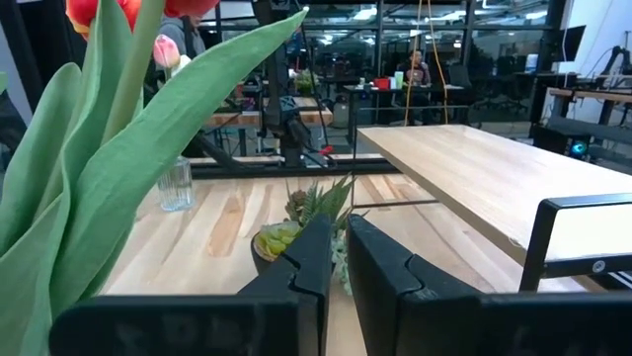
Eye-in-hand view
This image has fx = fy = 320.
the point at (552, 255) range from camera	17.6 centimeters
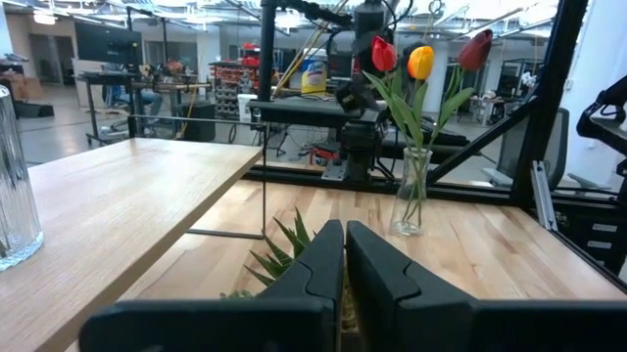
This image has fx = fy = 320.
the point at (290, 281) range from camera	6.5 centimeters
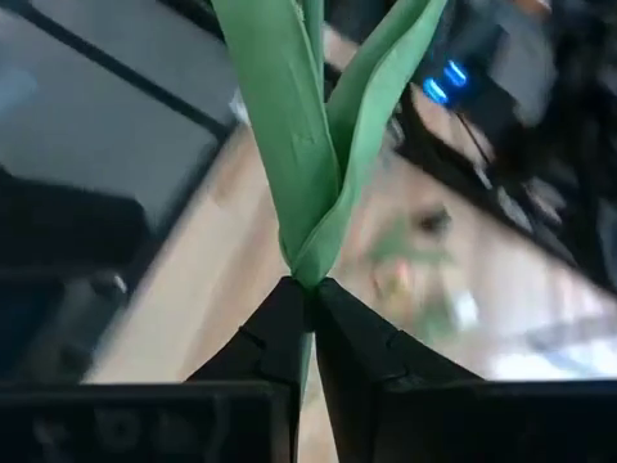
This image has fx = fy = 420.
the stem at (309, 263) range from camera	10.4 centimeters
